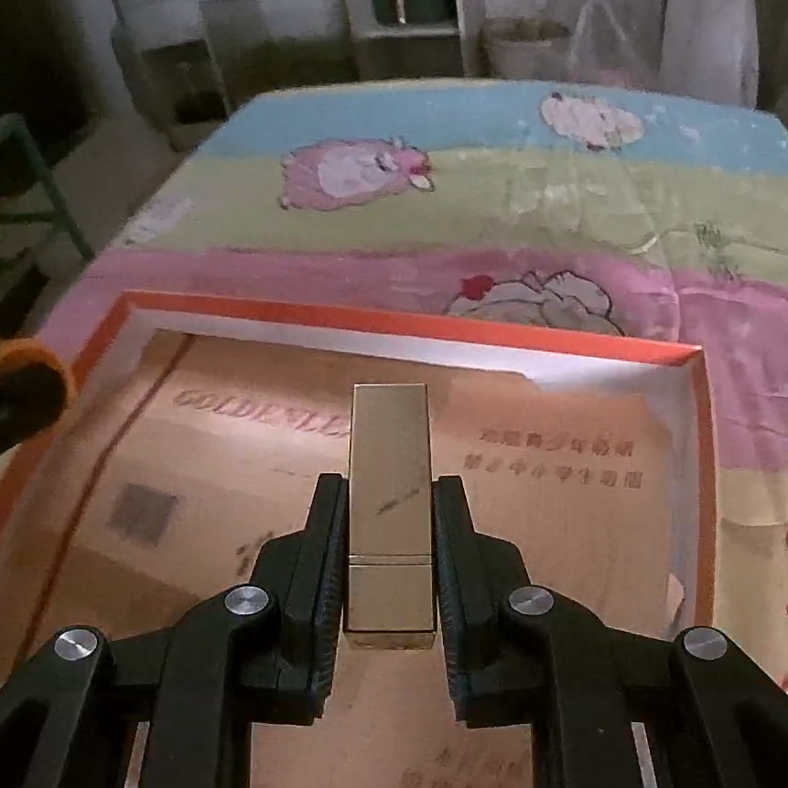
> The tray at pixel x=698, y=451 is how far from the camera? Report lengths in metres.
Approximately 0.193 metres.
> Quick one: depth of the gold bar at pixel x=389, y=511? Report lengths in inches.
Approximately 4.4 inches.
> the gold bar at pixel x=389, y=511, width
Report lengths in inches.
Approximately 0.7 inches.
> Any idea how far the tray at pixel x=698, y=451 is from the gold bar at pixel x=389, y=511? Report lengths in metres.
Approximately 0.144 metres.
